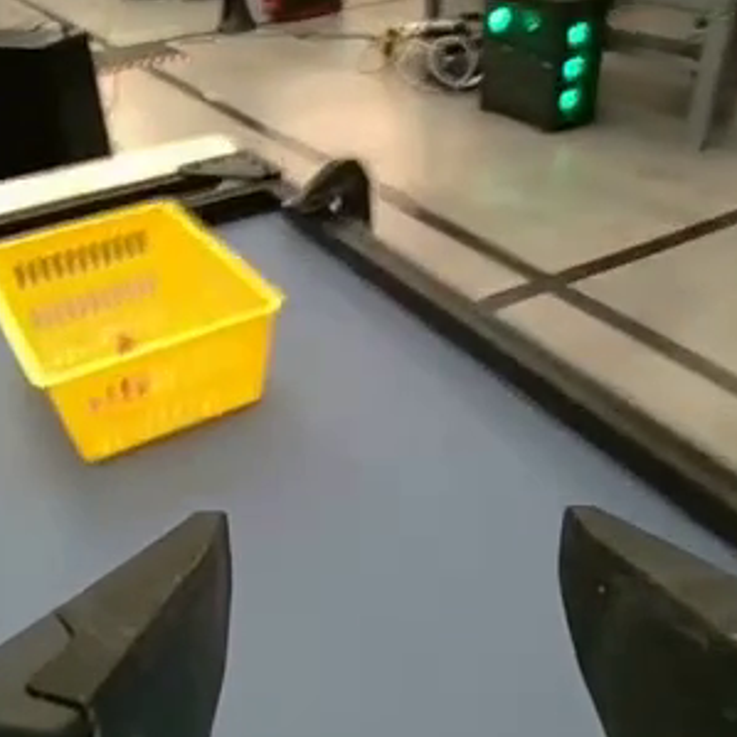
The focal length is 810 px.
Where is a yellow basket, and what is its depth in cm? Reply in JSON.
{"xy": [131, 306], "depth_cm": 46.5}
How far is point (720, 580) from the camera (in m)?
0.082
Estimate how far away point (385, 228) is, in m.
2.567
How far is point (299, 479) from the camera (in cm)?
34.8
